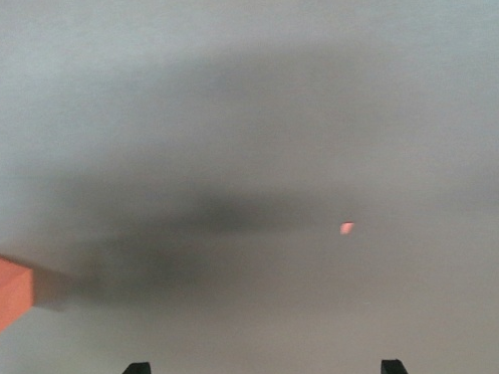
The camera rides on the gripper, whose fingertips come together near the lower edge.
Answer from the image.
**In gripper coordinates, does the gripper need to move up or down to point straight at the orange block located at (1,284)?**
down

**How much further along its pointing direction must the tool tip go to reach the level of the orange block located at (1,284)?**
0.251 meters

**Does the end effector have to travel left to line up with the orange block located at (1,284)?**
yes

